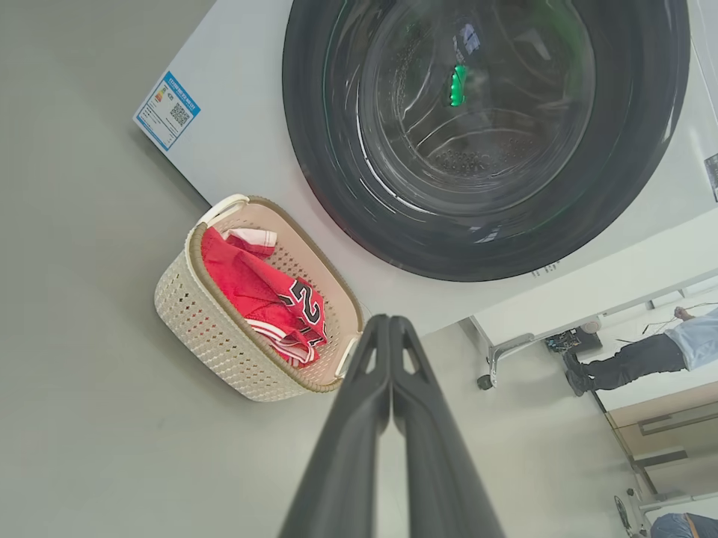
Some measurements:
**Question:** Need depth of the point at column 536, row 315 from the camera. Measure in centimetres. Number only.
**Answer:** 135.2

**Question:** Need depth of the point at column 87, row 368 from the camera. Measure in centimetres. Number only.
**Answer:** 42.4

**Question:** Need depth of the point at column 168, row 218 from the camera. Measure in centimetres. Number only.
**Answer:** 58.7

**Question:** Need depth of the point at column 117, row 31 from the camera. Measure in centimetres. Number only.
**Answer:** 64.0

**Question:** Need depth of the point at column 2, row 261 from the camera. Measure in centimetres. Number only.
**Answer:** 39.1

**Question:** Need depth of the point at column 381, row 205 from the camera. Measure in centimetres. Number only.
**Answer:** 56.0

